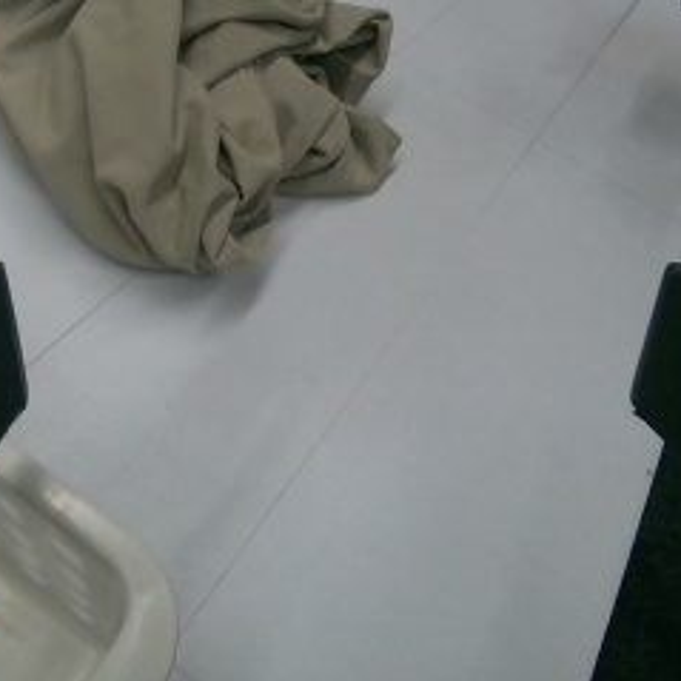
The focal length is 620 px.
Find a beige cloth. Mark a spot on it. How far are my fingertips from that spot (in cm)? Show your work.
Where the fingertips would meet: pixel (318, 315), depth: about 10.8 cm
Beige cloth: pixel (172, 104), depth: about 20.7 cm
Ahead = object depth - fingertip depth = 20.7 - 10.8 = 9.9 cm
Right of the fingertips: about -4.5 cm
Down from the fingertips: about -7.5 cm
Distance = sqrt(ahead^2 + right^2 + down^2) = sqrt(9.9^2 + (-4.5)^2 + (-7.5)^2) = 13.2 cm
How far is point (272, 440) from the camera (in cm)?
20.9
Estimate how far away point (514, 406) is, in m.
0.237
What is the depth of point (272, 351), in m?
0.227
